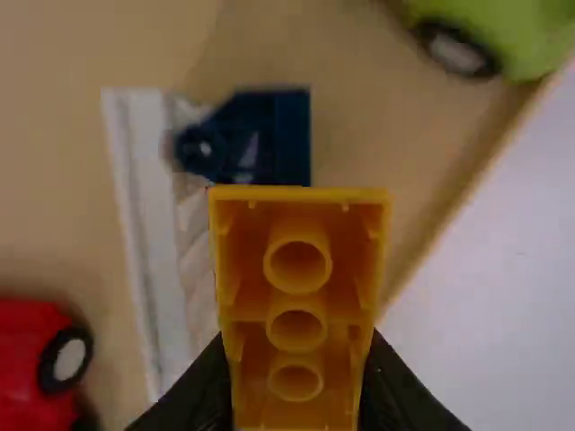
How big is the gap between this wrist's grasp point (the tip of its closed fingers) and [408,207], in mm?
59

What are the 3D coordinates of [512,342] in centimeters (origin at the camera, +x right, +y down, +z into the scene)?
(8.3, 4.7, 13.2)

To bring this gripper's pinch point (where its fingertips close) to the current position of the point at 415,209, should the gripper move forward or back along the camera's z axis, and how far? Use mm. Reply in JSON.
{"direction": "forward", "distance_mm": 25}

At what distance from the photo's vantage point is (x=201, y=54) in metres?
0.115

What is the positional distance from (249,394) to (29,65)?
135mm

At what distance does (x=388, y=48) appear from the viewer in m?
0.107

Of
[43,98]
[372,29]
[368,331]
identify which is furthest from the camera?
[43,98]

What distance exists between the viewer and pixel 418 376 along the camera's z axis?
141mm

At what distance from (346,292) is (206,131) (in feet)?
0.164

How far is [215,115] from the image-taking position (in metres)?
0.086

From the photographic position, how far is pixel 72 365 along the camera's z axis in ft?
0.479

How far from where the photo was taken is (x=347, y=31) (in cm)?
10.7

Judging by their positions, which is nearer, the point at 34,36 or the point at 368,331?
the point at 368,331

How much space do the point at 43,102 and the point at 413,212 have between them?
0.458 ft

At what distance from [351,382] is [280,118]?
0.063 meters

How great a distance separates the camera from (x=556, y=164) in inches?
4.44

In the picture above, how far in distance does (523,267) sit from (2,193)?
0.665 ft

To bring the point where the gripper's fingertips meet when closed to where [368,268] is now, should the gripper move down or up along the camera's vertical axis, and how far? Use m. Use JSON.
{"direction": "up", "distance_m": 0.025}

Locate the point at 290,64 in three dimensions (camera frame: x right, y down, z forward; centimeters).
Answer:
(-0.1, -5.0, 11.2)

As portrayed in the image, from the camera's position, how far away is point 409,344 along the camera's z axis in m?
0.138

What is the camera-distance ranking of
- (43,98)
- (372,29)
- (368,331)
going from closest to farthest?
(368,331)
(372,29)
(43,98)

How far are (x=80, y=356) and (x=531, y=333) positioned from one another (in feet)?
0.598

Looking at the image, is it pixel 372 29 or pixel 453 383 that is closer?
pixel 372 29

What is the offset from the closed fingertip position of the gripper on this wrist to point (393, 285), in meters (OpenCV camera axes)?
(0.036, -0.010, 0.034)

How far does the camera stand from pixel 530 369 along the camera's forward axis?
0.134 m

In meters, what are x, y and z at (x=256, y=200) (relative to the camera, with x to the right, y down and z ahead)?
(-0.007, -0.003, 0.064)
